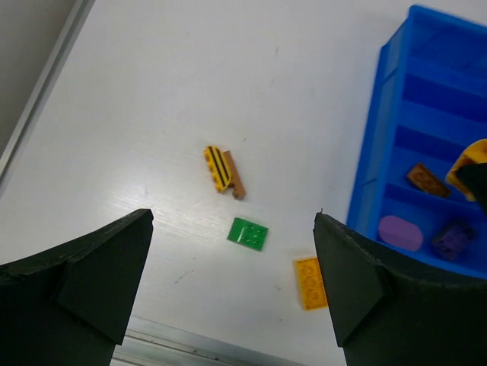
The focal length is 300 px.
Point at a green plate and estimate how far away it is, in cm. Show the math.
Location: (248, 234)
Opposite edges: (231, 227), (264, 240)
Span in pixels = sqrt((264 - 231)^2 + (240 - 227)^2) = 35 px
Actual span ≈ 4.7 cm
Depth = focal length * actual span / span in pixels = 300 * 4.7 / 35 = 40.3 cm
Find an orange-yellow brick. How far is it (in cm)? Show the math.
Location: (310, 282)
Opposite edges: (304, 258), (315, 309)
Span in pixels = sqrt((315 - 304)^2 + (309 - 258)^2) = 52 px
Actual span ≈ 6.4 cm
Depth = focal length * actual span / span in pixels = 300 * 6.4 / 52 = 36.9 cm
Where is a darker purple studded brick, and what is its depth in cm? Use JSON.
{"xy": [454, 238], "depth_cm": 40.7}
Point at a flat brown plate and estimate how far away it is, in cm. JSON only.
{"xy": [426, 180], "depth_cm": 42.9}
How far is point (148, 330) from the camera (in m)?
0.376
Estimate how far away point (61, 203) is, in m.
0.398
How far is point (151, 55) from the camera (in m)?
0.453
